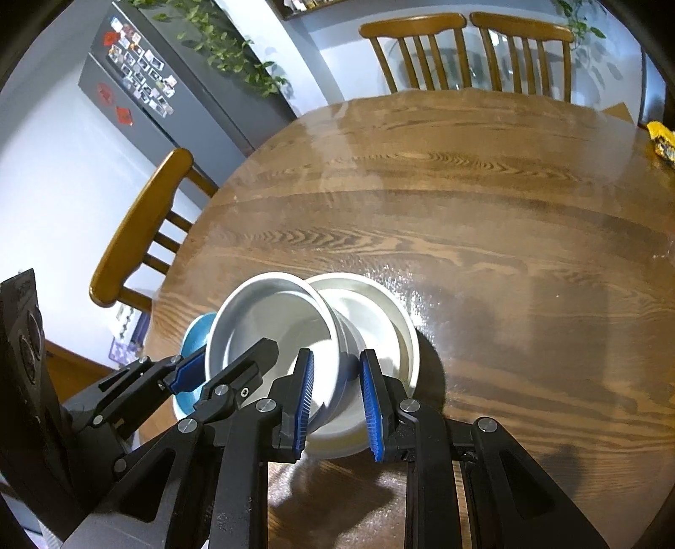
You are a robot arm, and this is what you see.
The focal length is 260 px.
Who's closer to the camera, the surface at (441, 311) or the surface at (213, 351)?
Answer:
The closer one is the surface at (213, 351).
Estimate the distance between the camera and the surface at (394, 281). In millimeters, please.
Answer:
Around 249 millimetres.
Tell me: the surface at (263, 92) or the surface at (275, 116), which is nearer the camera?
Answer:
The surface at (263, 92), I think.
